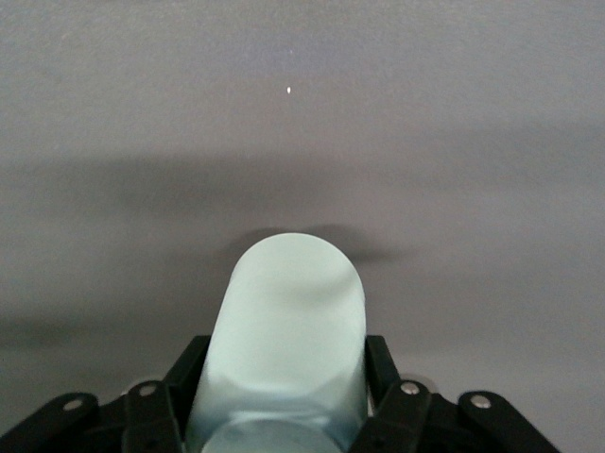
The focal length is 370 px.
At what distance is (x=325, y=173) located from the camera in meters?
0.186

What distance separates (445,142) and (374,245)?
0.065 meters

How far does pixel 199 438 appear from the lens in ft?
0.352

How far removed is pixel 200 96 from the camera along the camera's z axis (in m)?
0.172

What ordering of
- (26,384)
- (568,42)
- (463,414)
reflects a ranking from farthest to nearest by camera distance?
(26,384)
(568,42)
(463,414)

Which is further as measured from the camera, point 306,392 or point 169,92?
point 169,92

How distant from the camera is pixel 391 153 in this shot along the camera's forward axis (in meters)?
0.182

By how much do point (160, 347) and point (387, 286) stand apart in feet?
0.484

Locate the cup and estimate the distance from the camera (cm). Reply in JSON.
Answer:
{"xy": [294, 322], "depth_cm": 13.1}

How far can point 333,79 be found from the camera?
16.9 cm

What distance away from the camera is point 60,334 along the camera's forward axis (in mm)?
228

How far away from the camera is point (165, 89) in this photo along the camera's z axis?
0.558 ft

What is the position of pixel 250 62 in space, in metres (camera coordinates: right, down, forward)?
(-0.025, -0.075, 0.166)

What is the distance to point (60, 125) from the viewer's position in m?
0.177

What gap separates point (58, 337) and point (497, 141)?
0.280m

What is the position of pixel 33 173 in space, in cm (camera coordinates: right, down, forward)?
(-14.0, -2.8, 18.6)

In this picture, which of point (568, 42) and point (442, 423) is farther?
point (568, 42)

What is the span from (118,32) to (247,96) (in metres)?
0.062
